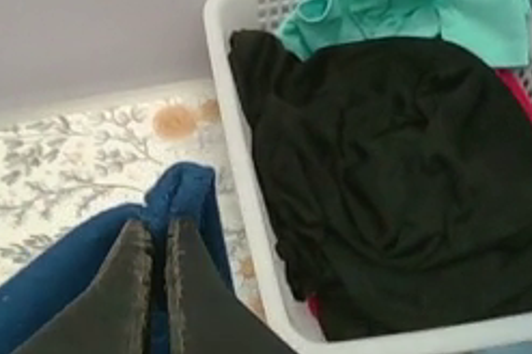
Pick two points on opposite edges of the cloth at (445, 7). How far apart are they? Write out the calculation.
Real size ≈ 18.6 cm
Opposite edges: (301, 1), (531, 11)
Size in the image = √((531 − 301)² + (11 − 1)²) = 230 px
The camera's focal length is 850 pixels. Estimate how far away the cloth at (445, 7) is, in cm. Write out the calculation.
Distance = focal length × real size / size in the image = 850 × 18.6 / 230 = 68.7 cm
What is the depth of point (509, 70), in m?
0.695
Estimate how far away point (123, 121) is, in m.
0.794
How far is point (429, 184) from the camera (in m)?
0.636
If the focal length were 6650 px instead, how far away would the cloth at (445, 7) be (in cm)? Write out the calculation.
Distance = focal length × real size / size in the image = 6650 × 18.6 / 230 = 537.8 cm
